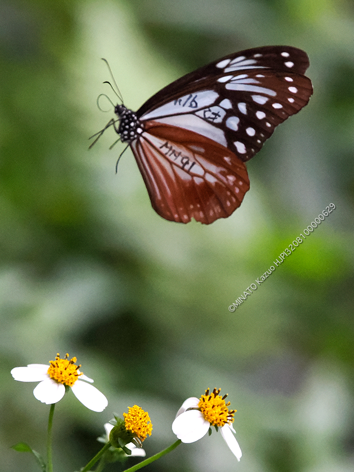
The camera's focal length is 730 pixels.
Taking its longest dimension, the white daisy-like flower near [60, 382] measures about 2.5 centimeters.
